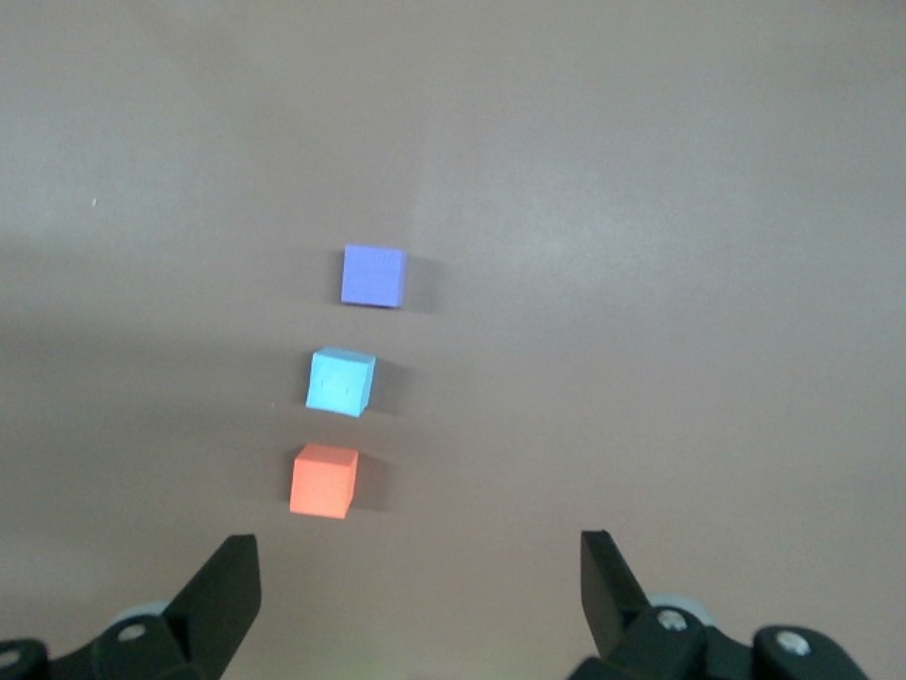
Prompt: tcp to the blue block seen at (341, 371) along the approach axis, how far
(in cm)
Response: 43.3 centimetres

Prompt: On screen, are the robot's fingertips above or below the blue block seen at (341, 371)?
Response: below

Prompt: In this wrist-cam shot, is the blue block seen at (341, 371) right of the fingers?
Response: no

